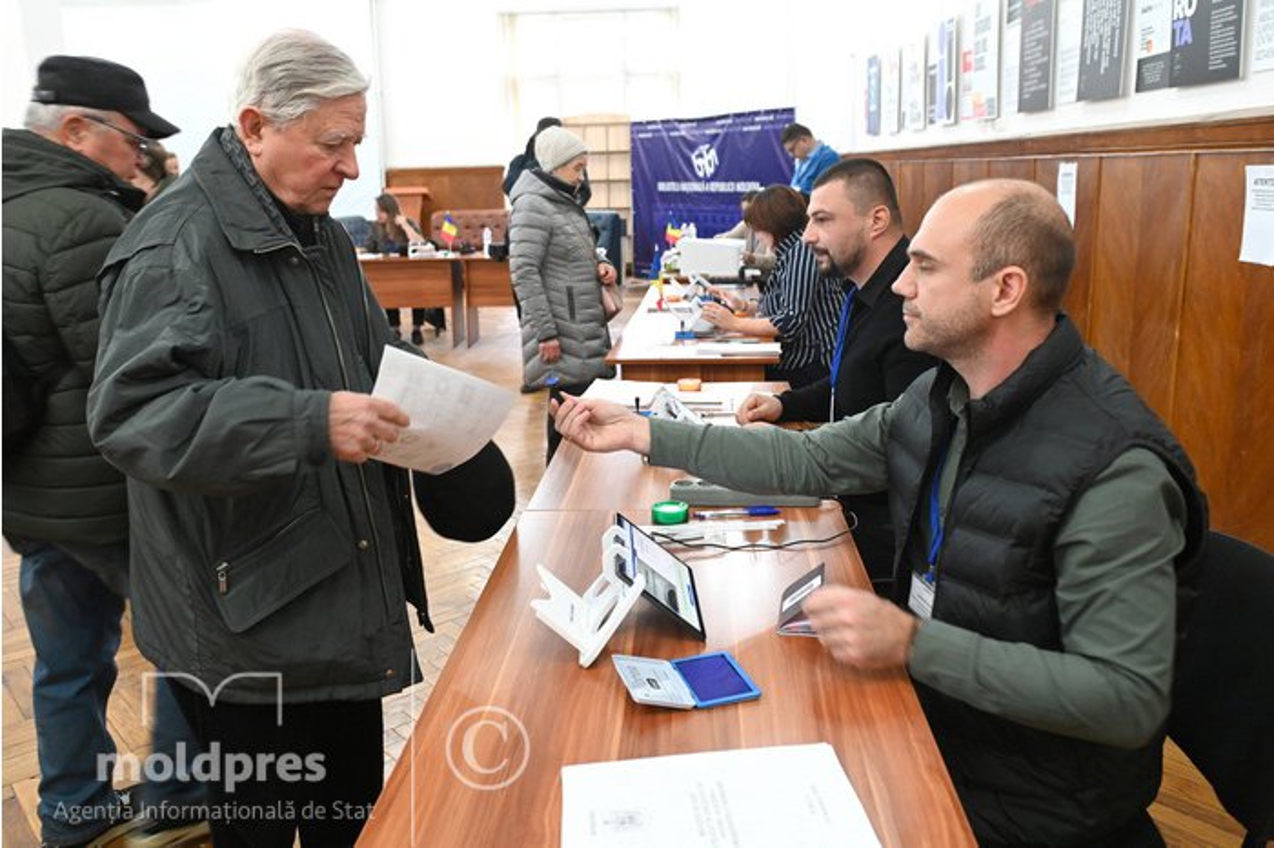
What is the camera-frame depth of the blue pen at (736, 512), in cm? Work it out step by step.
Opposite edges: (693, 513), (780, 511)
Actual span across the line of sight ≈ 19.6 cm
Span in pixels = √((780 − 693)² + (513 − 511)²) = 87 px
Focal length ≈ 980 px
Distance = focal length × actual span ÷ span in pixels = 980 × 19.6 ÷ 87 = 220.8 cm
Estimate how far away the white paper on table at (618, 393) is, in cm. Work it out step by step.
Opposite edges: (584, 392), (654, 397)
Actual span across the line of sight ≈ 24.0 cm
Span in pixels = √((654 − 584)² + (397 − 392)²) = 70 px
Distance = focal length × actual span ÷ span in pixels = 980 × 24.0 ÷ 70 = 336.0 cm
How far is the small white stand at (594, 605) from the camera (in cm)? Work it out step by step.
Opposite edges: (534, 615), (626, 533)
Actual span across the line of sight ≈ 20.1 cm
Span in pixels = √((626 − 534)² + (615 − 533)²) = 123 px
Distance = focal length × actual span ÷ span in pixels = 980 × 20.1 ÷ 123 = 160.1 cm
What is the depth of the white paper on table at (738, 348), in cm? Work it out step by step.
Opposite edges: (696, 348), (780, 350)
Actual span across the line of sight ≈ 36.9 cm
Span in pixels = √((780 − 696)² + (350 − 348)²) = 84 px
Distance = focal length × actual span ÷ span in pixels = 980 × 36.9 ÷ 84 = 430.5 cm
